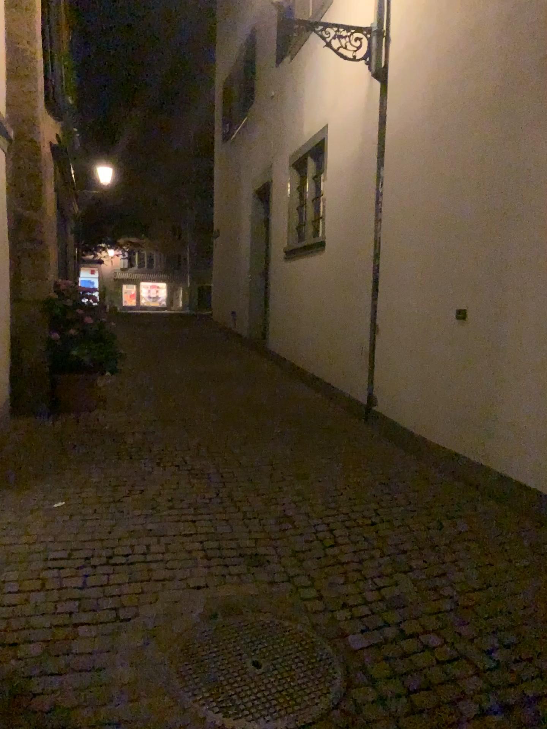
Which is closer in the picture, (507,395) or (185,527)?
(185,527)

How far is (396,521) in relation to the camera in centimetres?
376

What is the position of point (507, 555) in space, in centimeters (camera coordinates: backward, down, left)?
(-328, 107, -127)

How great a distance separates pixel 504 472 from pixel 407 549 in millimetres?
1041

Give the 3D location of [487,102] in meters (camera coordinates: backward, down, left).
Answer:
(-4.17, -1.74, -1.47)

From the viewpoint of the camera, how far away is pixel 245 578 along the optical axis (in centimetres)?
311

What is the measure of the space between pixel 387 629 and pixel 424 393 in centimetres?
244

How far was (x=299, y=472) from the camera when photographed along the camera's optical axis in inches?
183

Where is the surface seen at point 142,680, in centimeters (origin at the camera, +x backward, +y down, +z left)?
(-232, 124, 50)

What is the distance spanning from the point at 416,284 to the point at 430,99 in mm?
1414

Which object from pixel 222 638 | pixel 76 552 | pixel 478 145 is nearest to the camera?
pixel 222 638

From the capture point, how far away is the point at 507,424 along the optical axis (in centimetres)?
398

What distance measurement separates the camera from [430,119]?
4664 millimetres

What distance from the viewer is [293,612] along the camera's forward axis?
284cm

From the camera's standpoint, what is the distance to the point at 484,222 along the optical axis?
422 centimetres

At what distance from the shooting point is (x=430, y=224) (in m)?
4.69

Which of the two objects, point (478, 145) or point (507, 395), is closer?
point (507, 395)

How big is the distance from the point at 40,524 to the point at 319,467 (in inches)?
83.3

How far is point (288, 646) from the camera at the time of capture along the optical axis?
2.59 m

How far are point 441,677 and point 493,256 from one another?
2.72 meters

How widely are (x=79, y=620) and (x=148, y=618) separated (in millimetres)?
293

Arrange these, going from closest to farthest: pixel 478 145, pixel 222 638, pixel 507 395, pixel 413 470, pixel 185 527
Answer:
pixel 222 638
pixel 185 527
pixel 507 395
pixel 478 145
pixel 413 470
